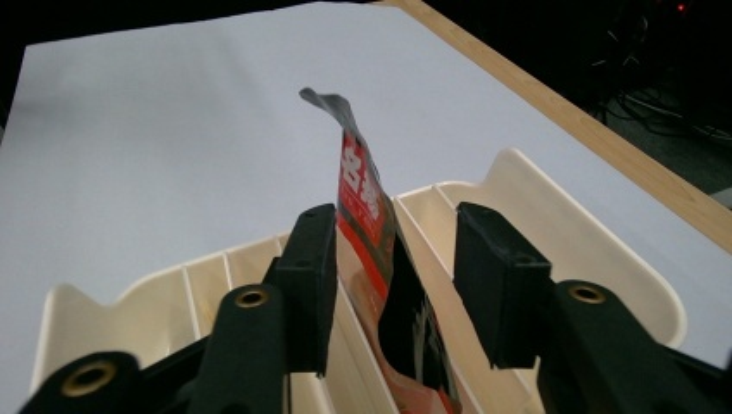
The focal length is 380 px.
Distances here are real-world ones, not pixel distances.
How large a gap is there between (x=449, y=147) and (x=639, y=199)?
0.543 feet

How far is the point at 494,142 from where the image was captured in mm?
363

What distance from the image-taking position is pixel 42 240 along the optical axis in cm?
27.6

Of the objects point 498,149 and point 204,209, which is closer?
point 204,209

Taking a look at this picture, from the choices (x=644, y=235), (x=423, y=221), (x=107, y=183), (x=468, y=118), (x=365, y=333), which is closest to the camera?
(x=365, y=333)

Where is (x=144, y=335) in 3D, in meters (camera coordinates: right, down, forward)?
(-0.121, 0.071, 0.204)

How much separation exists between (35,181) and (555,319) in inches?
15.83

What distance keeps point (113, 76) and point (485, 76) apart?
1.424 feet

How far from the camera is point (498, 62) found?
1.653 ft

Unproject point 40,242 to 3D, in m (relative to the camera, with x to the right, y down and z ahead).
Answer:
(-0.240, 0.026, 0.275)

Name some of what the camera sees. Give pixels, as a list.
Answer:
- packet [366,207]

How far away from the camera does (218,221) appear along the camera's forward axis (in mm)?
291

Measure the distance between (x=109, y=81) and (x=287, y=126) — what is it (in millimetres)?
225

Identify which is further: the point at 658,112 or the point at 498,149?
the point at 658,112

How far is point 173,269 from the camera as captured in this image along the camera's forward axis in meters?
0.200

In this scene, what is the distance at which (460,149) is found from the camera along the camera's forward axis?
13.96 inches

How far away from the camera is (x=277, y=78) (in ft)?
1.423

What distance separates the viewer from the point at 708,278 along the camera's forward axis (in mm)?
264
